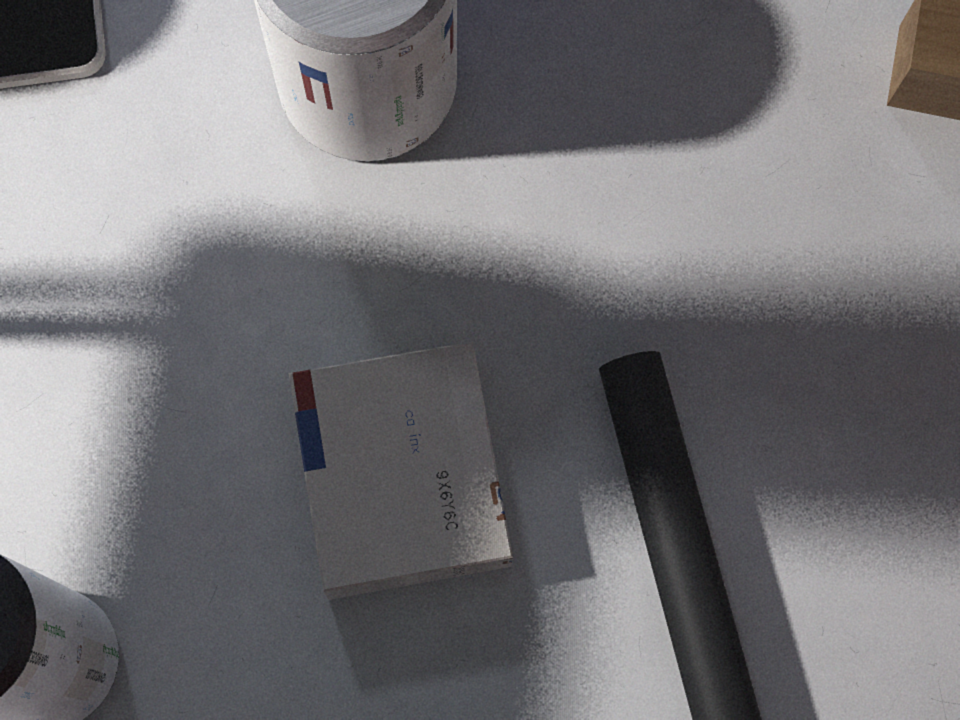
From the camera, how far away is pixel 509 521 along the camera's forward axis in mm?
636

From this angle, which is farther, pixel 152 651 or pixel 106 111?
pixel 106 111

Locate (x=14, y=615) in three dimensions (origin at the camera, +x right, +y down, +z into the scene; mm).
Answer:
(-139, 77, 492)

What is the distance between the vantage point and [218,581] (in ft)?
2.063

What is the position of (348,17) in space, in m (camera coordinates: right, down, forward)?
(-0.045, -0.119, 0.568)

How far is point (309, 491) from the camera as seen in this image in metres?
0.609

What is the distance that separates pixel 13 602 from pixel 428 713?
184mm

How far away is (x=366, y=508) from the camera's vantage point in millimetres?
608

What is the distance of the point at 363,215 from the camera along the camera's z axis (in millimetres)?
666

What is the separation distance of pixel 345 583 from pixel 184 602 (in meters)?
0.069

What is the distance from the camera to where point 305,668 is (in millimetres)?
621

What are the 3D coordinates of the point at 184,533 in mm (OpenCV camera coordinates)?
(-114, 67, 633)

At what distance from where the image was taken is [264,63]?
2.239ft

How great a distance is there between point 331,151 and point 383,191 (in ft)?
0.087

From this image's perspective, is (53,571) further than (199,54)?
No

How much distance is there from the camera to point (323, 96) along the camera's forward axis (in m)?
0.610

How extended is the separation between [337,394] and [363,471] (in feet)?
0.102

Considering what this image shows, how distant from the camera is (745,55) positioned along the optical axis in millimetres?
686

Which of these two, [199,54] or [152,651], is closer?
[152,651]

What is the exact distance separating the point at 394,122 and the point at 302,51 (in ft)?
0.218

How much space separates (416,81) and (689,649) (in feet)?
0.763
